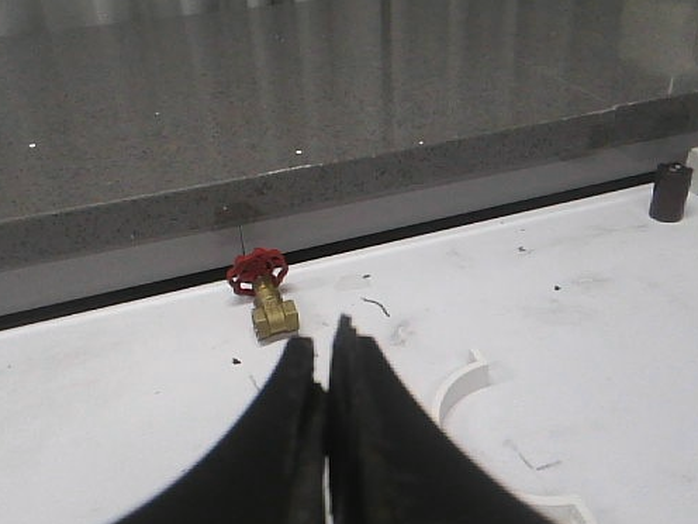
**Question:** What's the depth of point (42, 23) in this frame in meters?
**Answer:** ~1.053 metres

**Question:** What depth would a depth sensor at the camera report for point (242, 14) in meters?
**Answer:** ~1.074 metres

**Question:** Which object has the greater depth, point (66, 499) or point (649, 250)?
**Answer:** Point (649, 250)

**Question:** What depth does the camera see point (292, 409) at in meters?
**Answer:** ~0.097 metres

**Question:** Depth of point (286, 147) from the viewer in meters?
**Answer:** ~0.625 metres

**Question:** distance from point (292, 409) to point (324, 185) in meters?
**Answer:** ~0.515 metres

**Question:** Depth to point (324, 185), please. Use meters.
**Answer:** ~0.604 metres

